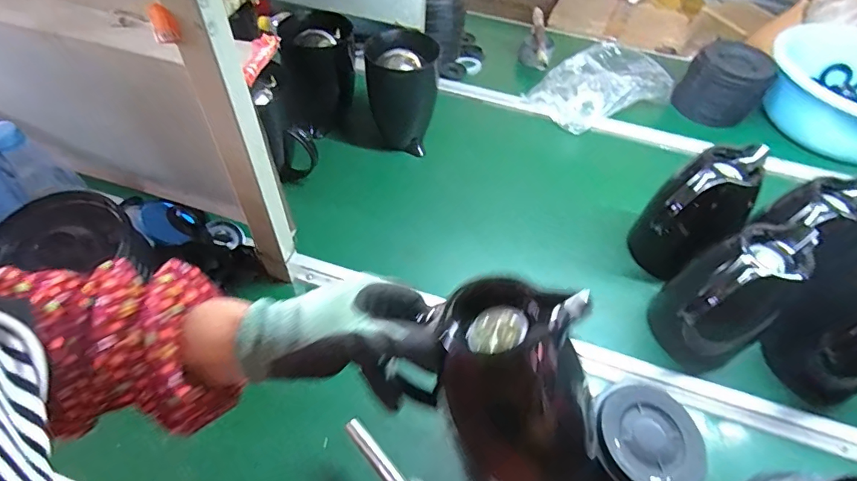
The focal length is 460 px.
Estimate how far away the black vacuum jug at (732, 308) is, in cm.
59.9
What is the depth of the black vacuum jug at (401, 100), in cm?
83.4
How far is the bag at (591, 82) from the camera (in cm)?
100.3
